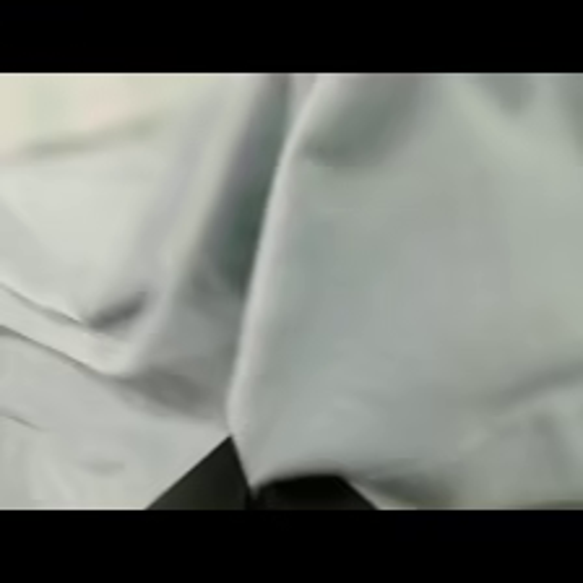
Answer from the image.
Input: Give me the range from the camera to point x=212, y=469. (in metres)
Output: About 0.152m from the camera.
